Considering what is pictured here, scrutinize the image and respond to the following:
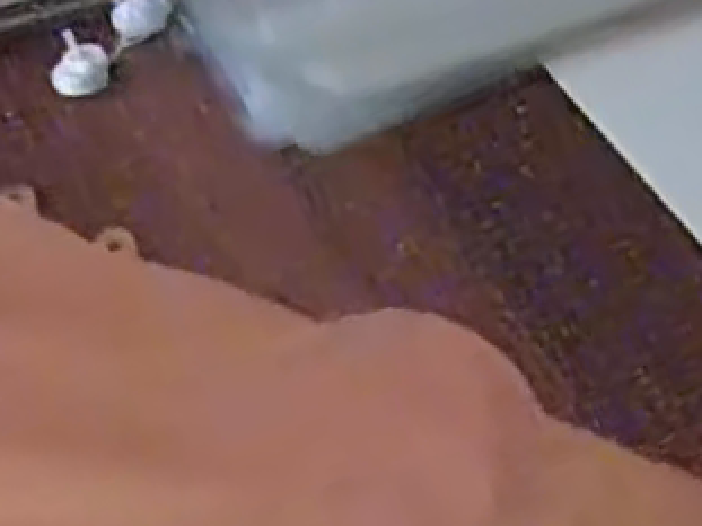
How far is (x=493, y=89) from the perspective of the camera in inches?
20.69

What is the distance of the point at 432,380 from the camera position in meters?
0.44

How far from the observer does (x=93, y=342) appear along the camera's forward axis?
0.44m

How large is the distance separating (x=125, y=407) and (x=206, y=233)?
0.236ft

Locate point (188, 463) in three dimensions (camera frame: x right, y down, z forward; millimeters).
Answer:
(-47, 58, 417)

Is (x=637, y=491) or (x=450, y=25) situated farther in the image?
(x=450, y=25)

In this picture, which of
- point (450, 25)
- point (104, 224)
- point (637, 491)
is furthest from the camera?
point (450, 25)

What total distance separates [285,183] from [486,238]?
72 millimetres

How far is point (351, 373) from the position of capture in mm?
439

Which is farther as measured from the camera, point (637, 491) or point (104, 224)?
point (104, 224)

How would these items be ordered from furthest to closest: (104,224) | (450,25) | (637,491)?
(450,25)
(104,224)
(637,491)

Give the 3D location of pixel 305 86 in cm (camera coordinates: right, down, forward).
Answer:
(-1.6, -6.3, 50.5)

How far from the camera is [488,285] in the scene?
1.520ft

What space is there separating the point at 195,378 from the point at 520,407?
3.94 inches

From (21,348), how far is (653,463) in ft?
0.64

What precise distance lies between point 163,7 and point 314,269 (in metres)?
0.13

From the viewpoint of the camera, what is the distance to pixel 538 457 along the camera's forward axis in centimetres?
42.1

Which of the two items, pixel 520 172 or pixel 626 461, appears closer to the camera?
pixel 626 461

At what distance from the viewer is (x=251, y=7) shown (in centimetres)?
51.1

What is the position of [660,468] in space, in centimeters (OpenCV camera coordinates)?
(9.2, 6.1, 41.8)

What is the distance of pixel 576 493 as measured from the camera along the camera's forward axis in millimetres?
412

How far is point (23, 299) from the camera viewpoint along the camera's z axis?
45.2 cm

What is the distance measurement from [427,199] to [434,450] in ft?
0.33
